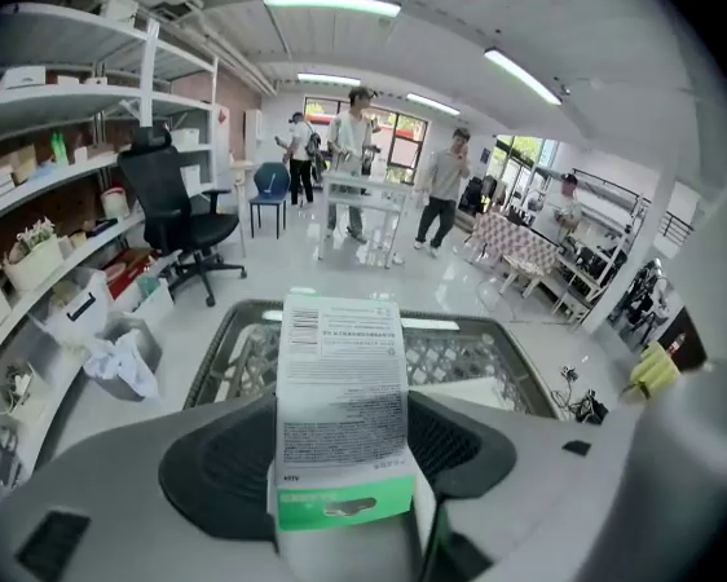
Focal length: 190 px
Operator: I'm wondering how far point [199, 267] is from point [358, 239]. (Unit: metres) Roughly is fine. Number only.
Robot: 1.8
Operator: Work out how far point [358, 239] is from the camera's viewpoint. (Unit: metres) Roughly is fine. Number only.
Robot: 2.5
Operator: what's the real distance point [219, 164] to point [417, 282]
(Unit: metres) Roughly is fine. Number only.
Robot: 2.6
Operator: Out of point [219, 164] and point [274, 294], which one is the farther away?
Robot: point [219, 164]
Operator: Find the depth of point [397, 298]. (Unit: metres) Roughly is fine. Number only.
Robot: 1.6
